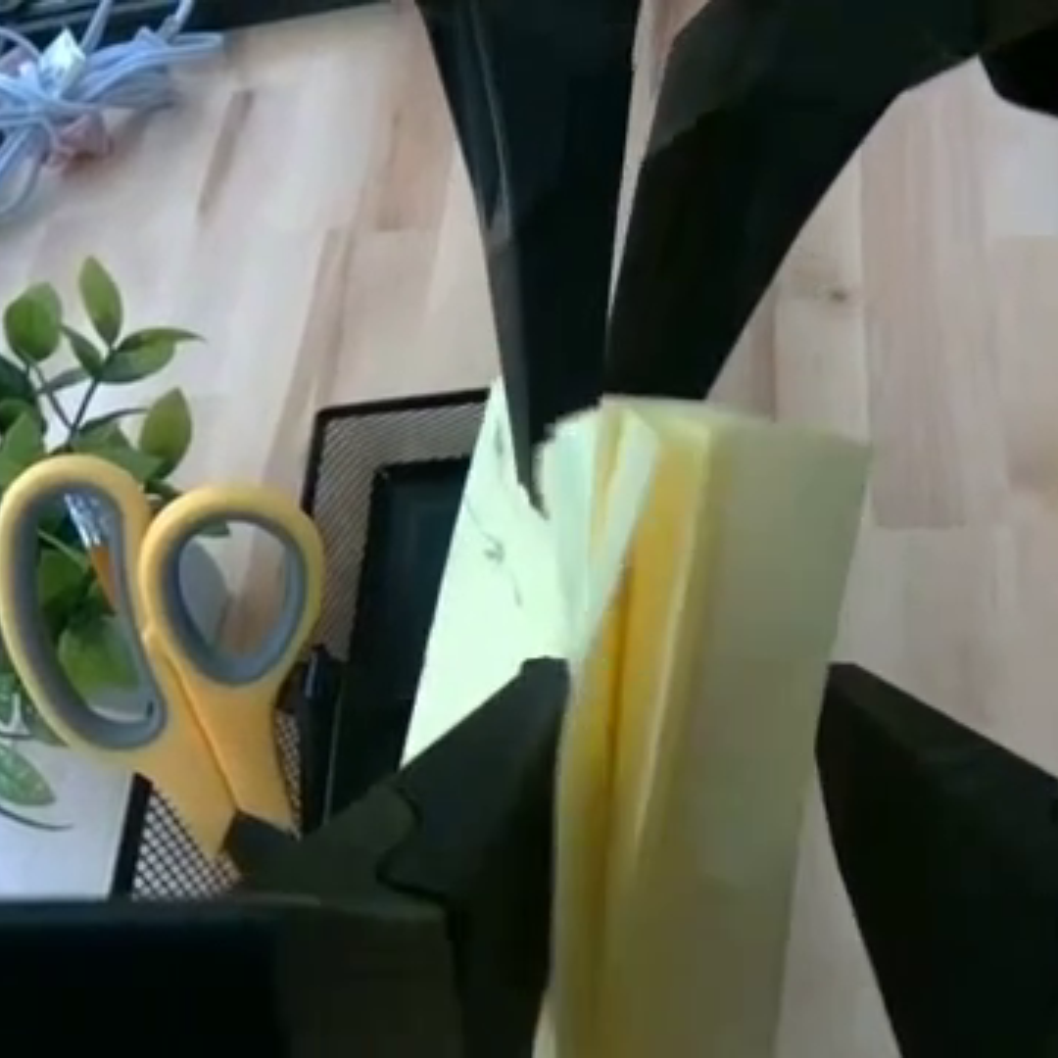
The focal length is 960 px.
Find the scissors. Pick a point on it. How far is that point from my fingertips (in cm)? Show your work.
Where the fingertips would meet: at (699, 706), depth ≈ 11.0 cm
Scissors: at (201, 739), depth ≈ 22.3 cm
Forward = object depth − fingertip depth = 22.3 − 11.0 = 11.3 cm
Right of the fingertips ≈ -10.6 cm
Down from the fingertips ≈ 2.8 cm
Distance = √(forward² + right² + down²) = √(11.3² + (-10.6)² + 2.8²) = 15.7 cm
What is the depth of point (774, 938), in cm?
8.6
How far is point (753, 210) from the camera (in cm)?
10.3
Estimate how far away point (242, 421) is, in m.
0.398
